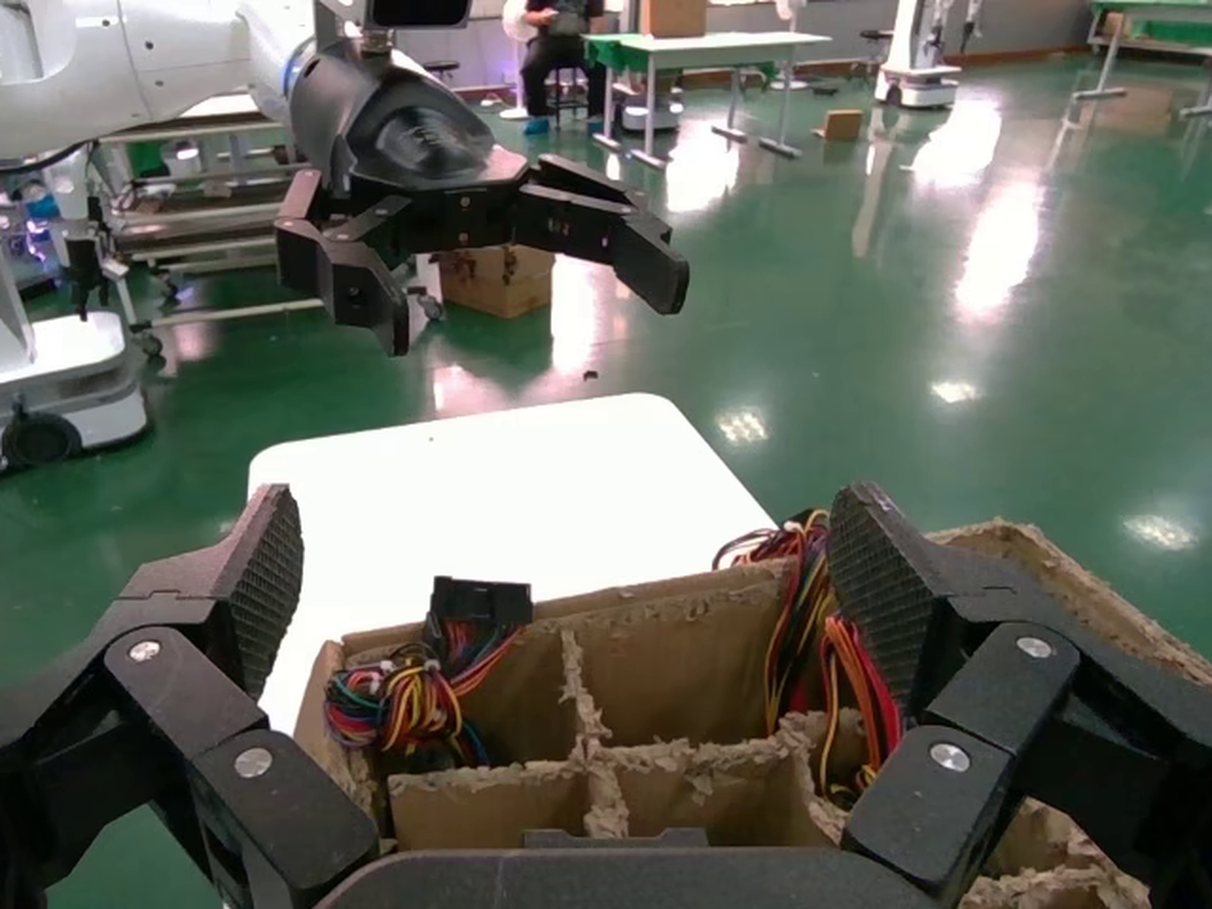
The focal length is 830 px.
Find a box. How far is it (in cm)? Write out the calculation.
Pixel: (493, 279)
Endpoints: (442, 282), (550, 282)
Size in the image = 550 − 442 = 108 px
Physical size ≈ 44.7 cm
Distance = focal length × physical size / size in the image = 830 × 44.7 / 108 = 343.5 cm
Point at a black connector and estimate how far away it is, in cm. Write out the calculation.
Pixel: (464, 601)
Endpoints: (430, 597), (532, 606)
Size in the image = √((532 − 430)² + (606 − 597)²) = 102 px
Physical size ≈ 5.1 cm
Distance = focal length × physical size / size in the image = 830 × 5.1 / 102 = 41.5 cm
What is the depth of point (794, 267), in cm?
361.9
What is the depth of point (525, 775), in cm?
35.9
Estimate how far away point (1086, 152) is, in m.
4.97
